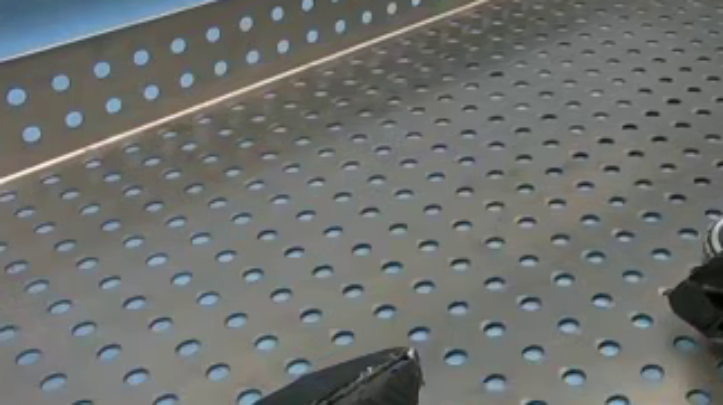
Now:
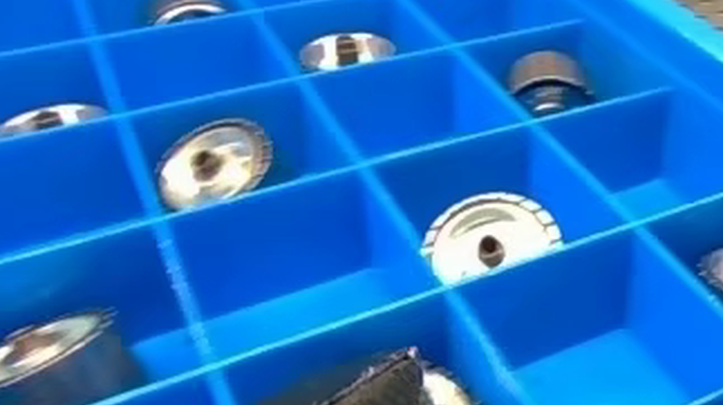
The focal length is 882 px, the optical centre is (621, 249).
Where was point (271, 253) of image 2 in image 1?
out of view
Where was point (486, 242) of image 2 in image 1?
out of view
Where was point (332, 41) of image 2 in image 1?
out of view
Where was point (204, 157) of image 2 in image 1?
out of view
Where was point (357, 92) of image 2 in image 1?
out of view
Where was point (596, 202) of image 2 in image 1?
out of view
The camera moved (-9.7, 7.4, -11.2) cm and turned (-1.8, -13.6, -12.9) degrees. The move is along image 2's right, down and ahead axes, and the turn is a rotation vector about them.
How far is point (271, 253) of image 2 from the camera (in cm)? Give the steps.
Match in image 1: out of view, so can't triangulate
Depth ≈ 23.7 cm
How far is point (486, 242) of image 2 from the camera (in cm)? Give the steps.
Match in image 1: out of view, so can't triangulate
Depth ≈ 23.1 cm
